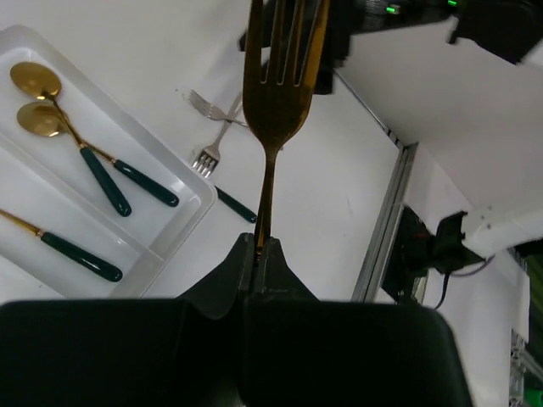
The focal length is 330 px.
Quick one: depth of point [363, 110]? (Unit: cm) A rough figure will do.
70 cm.

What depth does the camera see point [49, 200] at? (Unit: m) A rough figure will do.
0.33 m.

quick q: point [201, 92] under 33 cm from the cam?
Nope.

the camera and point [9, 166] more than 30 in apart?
Nope.

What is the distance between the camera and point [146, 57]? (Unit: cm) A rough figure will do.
44 cm.

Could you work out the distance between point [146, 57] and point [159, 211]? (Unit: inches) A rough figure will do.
8 in.

